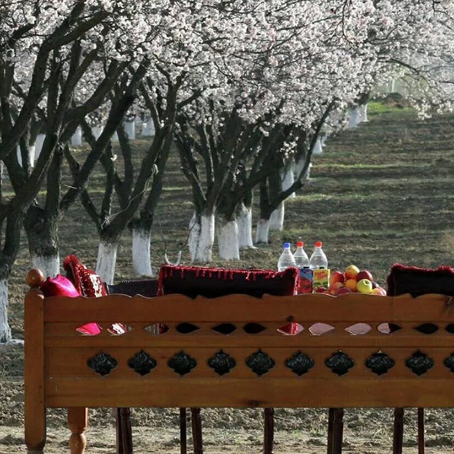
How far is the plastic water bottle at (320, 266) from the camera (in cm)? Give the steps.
Edges: (316, 241), (323, 292)
Actual size ≈ 32.9 cm
Size in pixels = sqrt((323 - 316)^2 + (292 - 241)^2) = 51 px
Focal length ≈ 2820 px
Depth = focal length * actual size / size in pixels = 2820 * 32.9 / 51 = 1819.2 cm
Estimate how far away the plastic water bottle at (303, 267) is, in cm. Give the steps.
Edges: (300, 240), (306, 293)
Actual size ≈ 33.6 cm
Size in pixels = sqrt((306 - 300)^2 + (293 - 240)^2) = 53 px
Depth = focal length * actual size / size in pixels = 2820 * 33.6 / 53 = 1787.8 cm
